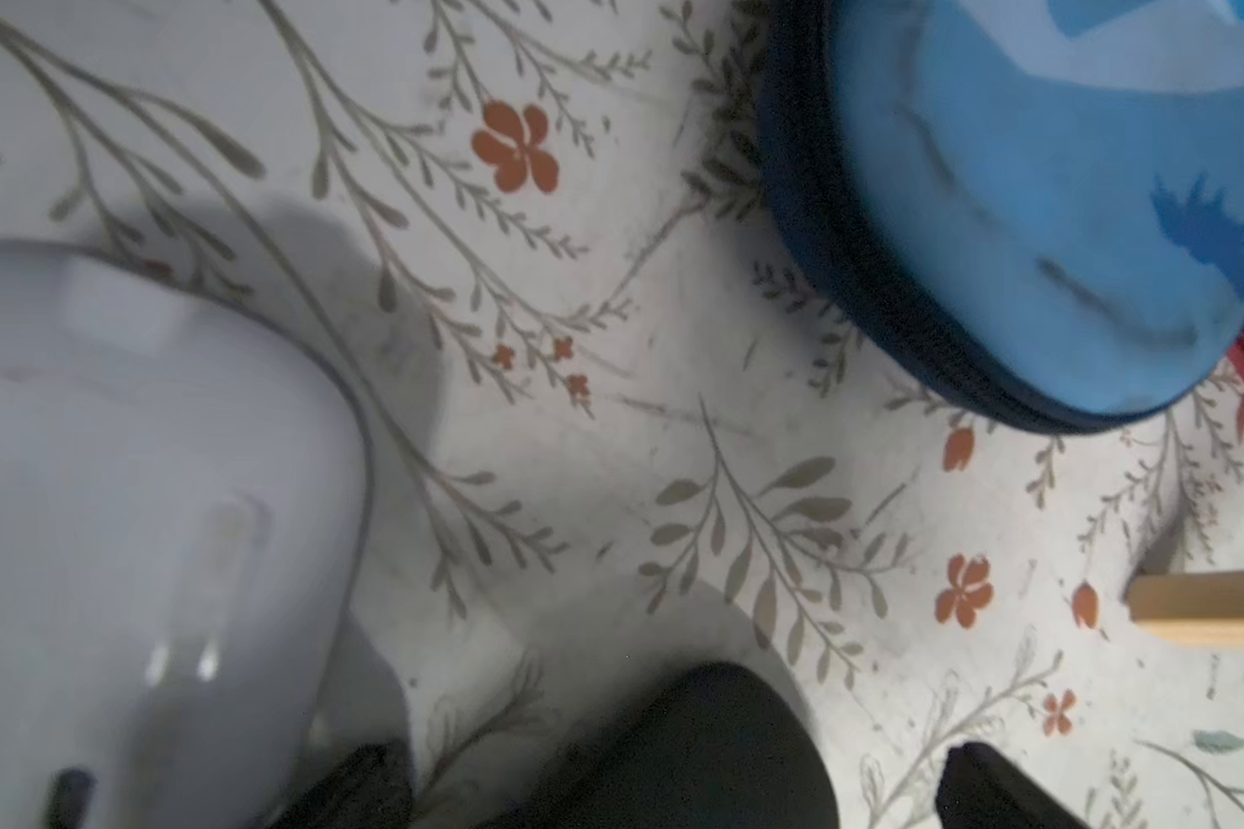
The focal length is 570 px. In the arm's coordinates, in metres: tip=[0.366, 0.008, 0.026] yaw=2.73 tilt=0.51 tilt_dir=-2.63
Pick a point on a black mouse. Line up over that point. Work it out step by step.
Black mouse: at (647, 820)
Where the gripper would land: (640, 722)
Error right in the image ≈ -0.005 m
Error up in the image ≈ -0.004 m
Image right, in the arm's axes = (cos(yaw), sin(yaw)) = (cos(2.73), sin(2.73)) = (-0.916, 0.400)
Image up, in the arm's axes = (-sin(yaw), cos(yaw)) = (-0.400, -0.916)
Move = error right × image right + error up × image up = -0.005 × (-0.916, 0.400) + (-0.004) × (-0.400, -0.916) = (0.006, 0.002) m
Target = tip + move = (0.366, 0.008) + (0.006, 0.002) = (0.372, 0.010) m
Length of the move = √(0.006² + 0.002²) = 0.006 m
Lined up before the move (within 0.02 m)? 0.006 < 0.02, so yes
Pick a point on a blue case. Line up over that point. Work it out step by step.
Blue case: at (1085, 165)
Where the gripper would land: (640, 722)
Error right in the image ≈ 0.063 m
Error up in the image ≈ 0.092 m
Image right, in the arm's axes = (cos(yaw), sin(yaw)) = (cos(2.73), sin(2.73)) = (-0.916, 0.400)
Image up, in the arm's axes = (-sin(yaw), cos(yaw)) = (-0.400, -0.916)
Move = error right × image right + error up × image up = 0.063 × (-0.916, 0.400) + 0.092 × (-0.400, -0.916) = (-0.095, -0.059) m
Target = tip + move = (0.366, 0.008) + (-0.095, -0.059) = (0.271, -0.051) m
Length of the move = √((-0.095)² + (-0.059)²) = 0.112 m
Lined up before the move (within 0.02 m)? 0.112 ≥ 0.02, so no
